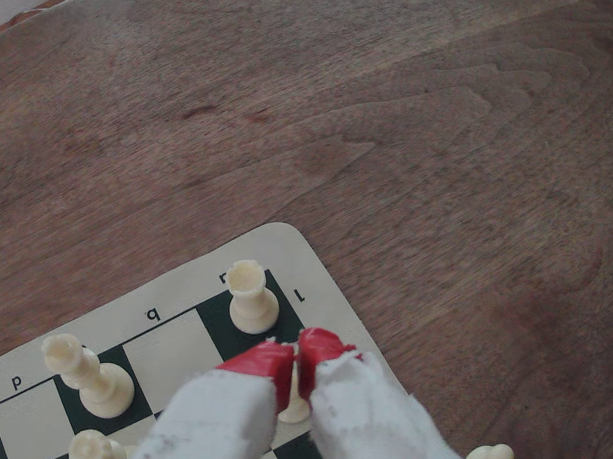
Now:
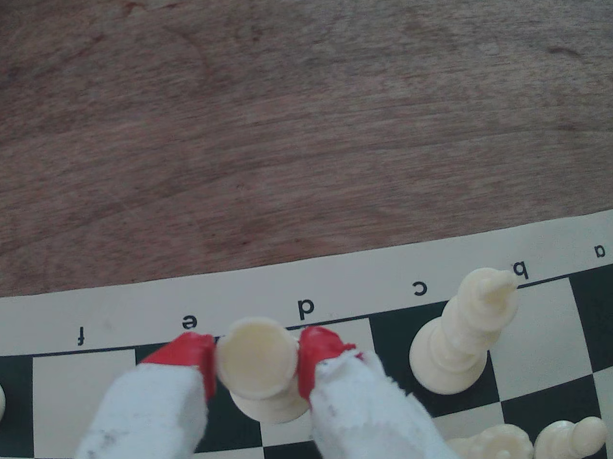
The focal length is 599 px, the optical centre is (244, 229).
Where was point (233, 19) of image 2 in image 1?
out of view
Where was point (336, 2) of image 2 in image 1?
[17, 146]
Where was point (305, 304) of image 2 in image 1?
[16, 380]
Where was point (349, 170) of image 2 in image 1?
[30, 280]
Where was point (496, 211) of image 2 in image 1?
[132, 276]
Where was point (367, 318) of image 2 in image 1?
[52, 379]
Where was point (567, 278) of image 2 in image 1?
[194, 309]
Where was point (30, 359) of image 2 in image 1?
out of view
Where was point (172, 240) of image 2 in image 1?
out of view
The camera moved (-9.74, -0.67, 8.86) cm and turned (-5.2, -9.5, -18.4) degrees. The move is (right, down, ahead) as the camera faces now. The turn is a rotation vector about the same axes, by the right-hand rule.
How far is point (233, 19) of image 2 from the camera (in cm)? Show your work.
In image 1: out of view, so can't triangulate
Estimated depth ≈ 25.9 cm
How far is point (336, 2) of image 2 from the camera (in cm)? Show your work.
In image 1: (17, 146)
Lens distortion: too large to triangulate
Estimated depth ≈ 25.9 cm
